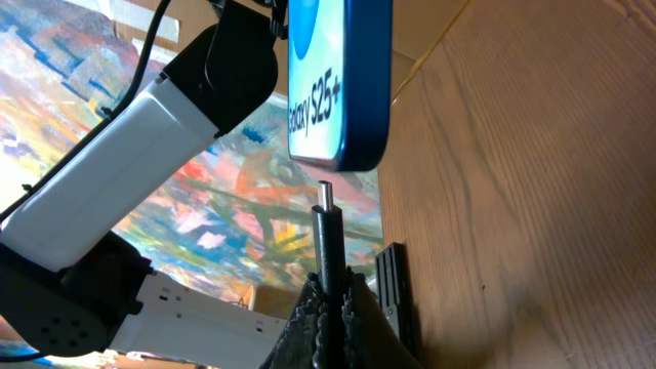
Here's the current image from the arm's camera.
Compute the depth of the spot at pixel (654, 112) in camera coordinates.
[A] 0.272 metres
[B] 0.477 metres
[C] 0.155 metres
A
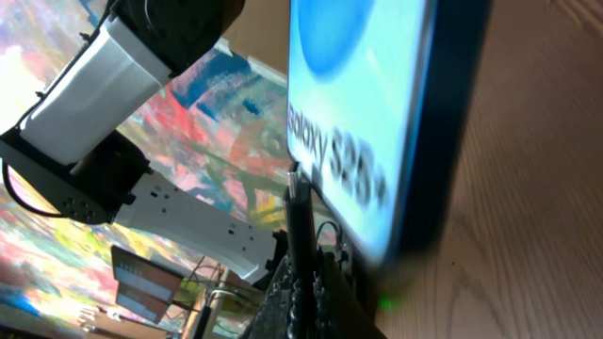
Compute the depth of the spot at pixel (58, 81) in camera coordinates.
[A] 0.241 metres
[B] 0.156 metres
A
